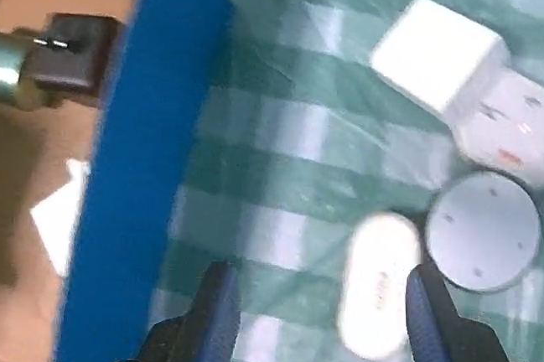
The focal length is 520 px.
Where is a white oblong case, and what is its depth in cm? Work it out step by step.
Position in the image: (378, 287)
Edge pixels: (364, 358), (392, 212)
Apparent size = √((392 − 364)² + (358 − 212)²) = 149 px
Physical size ≈ 7.5 cm
Distance from the camera = focal length × physical size ÷ apparent size = 520 × 7.5 ÷ 149 = 26.2 cm
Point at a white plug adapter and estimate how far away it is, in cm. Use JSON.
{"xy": [529, 131], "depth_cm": 25.1}
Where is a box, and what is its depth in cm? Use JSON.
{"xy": [139, 144], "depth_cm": 21.8}
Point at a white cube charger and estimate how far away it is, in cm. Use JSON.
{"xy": [437, 56], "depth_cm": 24.2}
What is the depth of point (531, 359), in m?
0.26
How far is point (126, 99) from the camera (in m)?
0.20
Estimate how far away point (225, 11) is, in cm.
28.4
